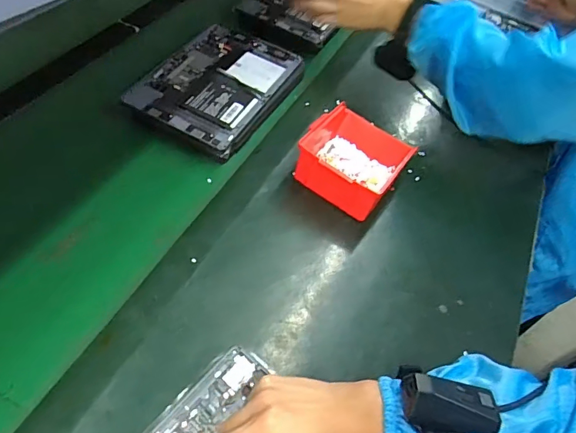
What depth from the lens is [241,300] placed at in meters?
0.47

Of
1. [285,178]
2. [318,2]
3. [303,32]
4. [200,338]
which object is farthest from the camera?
[303,32]

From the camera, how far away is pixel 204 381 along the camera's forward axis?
0.40 meters

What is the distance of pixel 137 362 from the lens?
16.30 inches

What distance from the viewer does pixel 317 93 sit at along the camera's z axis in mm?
734

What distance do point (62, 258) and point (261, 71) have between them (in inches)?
16.06

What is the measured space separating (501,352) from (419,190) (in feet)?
0.80

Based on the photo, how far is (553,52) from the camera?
513 mm

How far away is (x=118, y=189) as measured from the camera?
55.5cm

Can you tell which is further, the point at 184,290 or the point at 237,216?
the point at 237,216

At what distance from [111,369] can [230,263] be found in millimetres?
158

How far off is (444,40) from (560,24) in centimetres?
49.1

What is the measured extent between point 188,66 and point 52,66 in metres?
0.21

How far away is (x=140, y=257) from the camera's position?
1.625 feet

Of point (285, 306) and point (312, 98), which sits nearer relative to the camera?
point (285, 306)

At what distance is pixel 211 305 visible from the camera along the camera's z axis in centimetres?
46.2

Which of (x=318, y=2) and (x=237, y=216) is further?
(x=318, y=2)

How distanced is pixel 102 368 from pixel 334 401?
21.6 cm

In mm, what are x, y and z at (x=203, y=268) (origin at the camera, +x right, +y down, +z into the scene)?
(-93, 57, 487)

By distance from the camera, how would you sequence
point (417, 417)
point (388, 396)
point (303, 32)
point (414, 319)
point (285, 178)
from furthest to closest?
point (303, 32) > point (285, 178) > point (414, 319) > point (388, 396) > point (417, 417)

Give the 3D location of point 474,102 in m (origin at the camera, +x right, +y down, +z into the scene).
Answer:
(0.247, -0.151, 0.585)

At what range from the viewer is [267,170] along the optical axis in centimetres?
59.6

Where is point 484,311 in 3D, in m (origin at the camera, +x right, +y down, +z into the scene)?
(0.232, 0.112, 0.522)
